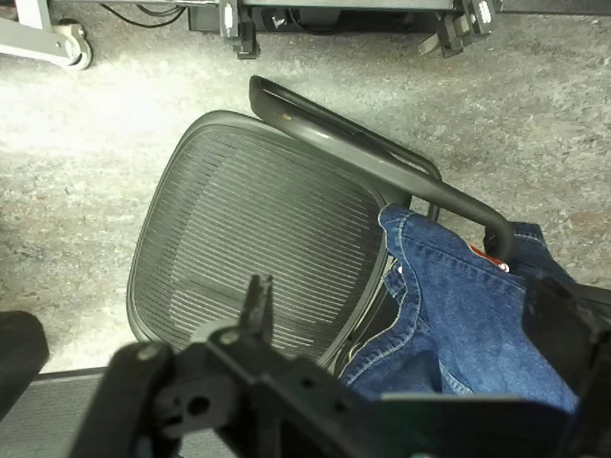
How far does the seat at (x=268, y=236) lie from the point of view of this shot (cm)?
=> 90 centimeters
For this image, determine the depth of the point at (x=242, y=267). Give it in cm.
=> 92 centimeters
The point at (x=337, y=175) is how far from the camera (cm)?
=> 86 centimeters
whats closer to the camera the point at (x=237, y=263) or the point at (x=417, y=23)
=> the point at (x=237, y=263)
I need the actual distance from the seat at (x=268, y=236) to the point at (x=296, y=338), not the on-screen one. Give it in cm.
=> 23 centimeters
